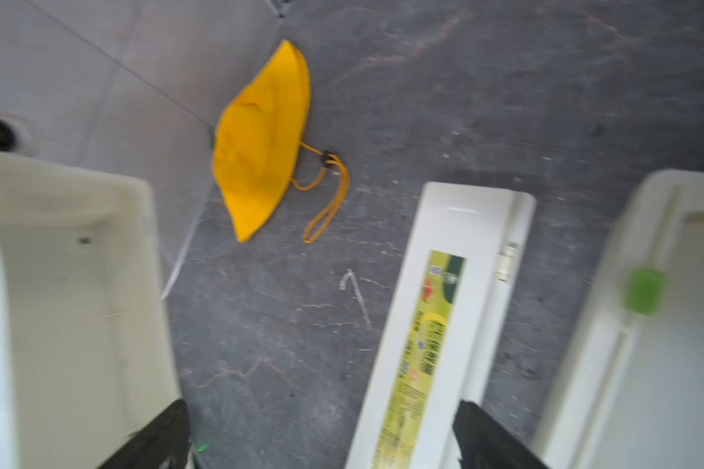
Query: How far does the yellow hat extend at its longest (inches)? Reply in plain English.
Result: A ruler laid along the yellow hat would read about 11.7 inches.
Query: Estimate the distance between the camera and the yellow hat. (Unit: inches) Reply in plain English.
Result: The yellow hat lies at roughly 17.0 inches from the camera.
